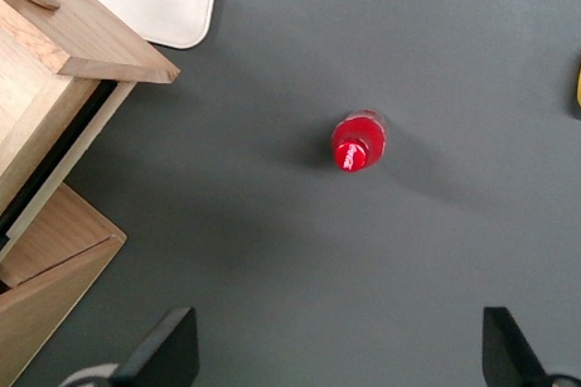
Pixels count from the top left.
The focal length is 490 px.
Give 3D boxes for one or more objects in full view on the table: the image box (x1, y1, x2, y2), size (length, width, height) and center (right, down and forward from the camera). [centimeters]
1. red bottle: [331, 110, 387, 173], [4.8, 4.0, 19.1], [7.2, -6.2, 48.5] cm

